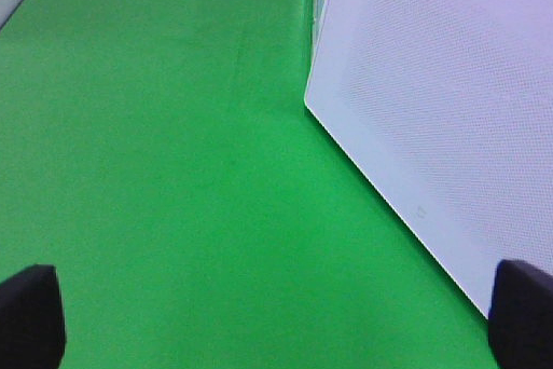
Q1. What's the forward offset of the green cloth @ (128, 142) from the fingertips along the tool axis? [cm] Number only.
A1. 36.5

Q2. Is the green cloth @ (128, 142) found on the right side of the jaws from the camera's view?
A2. No.

